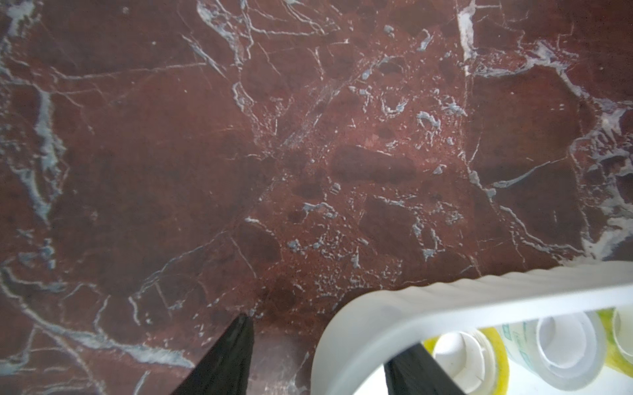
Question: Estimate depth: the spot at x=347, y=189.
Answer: The spot at x=347, y=189 sits about 5.3 inches away.

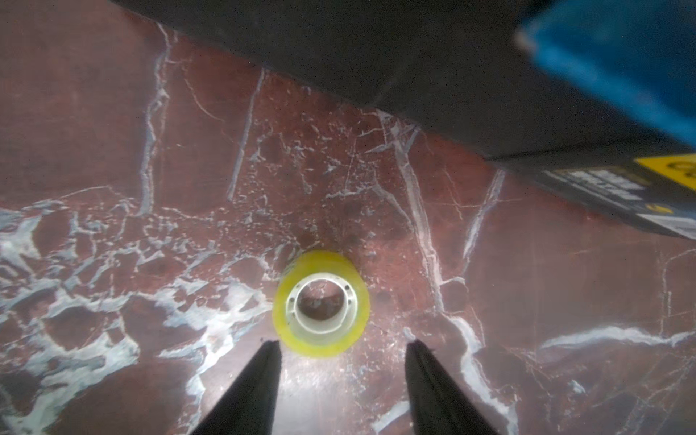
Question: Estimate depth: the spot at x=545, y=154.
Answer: The spot at x=545, y=154 sits about 4.0 inches away.

